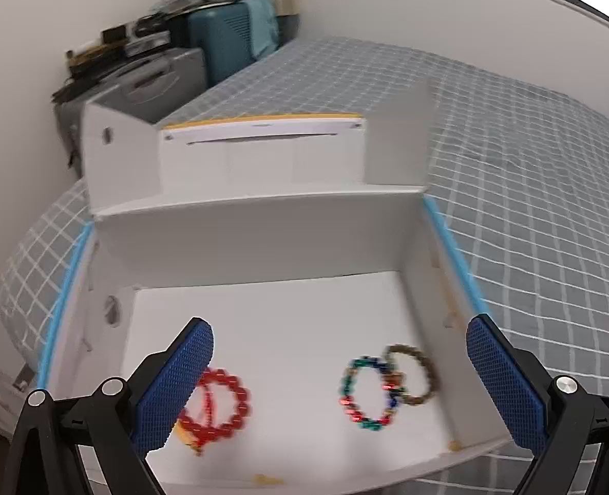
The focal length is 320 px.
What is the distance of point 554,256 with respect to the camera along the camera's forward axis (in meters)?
0.378

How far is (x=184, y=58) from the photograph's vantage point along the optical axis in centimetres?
75.6

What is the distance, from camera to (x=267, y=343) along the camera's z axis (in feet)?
1.018

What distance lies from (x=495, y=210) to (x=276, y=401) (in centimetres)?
44.1

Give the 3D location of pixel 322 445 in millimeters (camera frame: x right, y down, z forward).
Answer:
(11, 175, 240)

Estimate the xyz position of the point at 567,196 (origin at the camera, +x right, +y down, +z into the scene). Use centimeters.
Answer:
(55.8, -10.6, 49.5)

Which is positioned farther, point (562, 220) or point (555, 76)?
point (555, 76)

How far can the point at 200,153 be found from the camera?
0.474 meters

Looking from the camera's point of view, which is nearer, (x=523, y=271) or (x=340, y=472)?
(x=340, y=472)

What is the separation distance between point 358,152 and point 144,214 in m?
0.350

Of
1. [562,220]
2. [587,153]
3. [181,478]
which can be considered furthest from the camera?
[587,153]

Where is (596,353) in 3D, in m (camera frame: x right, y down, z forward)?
(0.363, 0.143, 0.253)

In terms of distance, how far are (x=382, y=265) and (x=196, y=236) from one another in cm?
20.7

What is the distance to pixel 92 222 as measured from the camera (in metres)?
0.259

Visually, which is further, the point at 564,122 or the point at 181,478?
the point at 564,122

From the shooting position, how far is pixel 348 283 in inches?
14.07

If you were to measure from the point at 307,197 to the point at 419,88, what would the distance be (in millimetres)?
167

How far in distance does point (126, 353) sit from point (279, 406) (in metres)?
0.178

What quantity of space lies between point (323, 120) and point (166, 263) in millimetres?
327

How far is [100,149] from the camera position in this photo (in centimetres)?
28.2

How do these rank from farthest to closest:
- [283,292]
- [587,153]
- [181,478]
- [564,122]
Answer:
[564,122], [587,153], [283,292], [181,478]

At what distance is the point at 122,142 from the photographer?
0.335 m

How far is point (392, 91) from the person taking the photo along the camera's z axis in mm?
797
